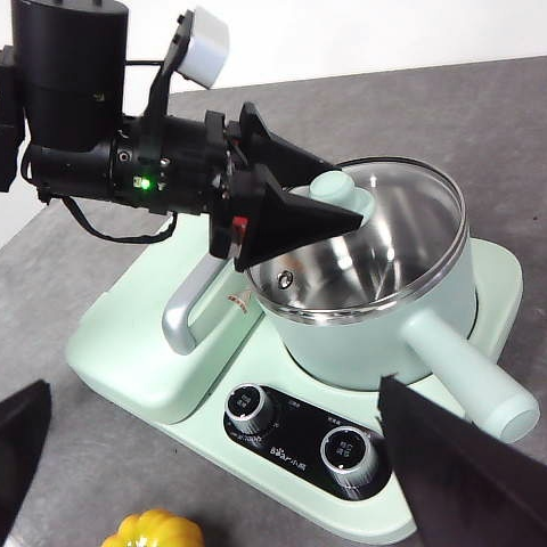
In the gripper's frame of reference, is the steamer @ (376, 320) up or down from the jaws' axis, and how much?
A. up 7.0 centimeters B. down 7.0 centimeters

B. down 7.0 centimeters

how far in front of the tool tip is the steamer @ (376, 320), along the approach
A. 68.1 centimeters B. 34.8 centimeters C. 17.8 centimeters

C. 17.8 centimeters

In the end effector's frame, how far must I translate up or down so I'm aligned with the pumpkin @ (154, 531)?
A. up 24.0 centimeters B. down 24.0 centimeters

B. down 24.0 centimeters

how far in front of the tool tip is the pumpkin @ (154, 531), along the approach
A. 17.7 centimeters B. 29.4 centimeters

A. 17.7 centimeters

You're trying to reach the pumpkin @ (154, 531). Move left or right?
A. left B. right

A. left

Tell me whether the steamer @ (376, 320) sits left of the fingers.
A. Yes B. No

B. No

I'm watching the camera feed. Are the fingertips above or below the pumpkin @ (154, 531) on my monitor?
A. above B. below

A. above

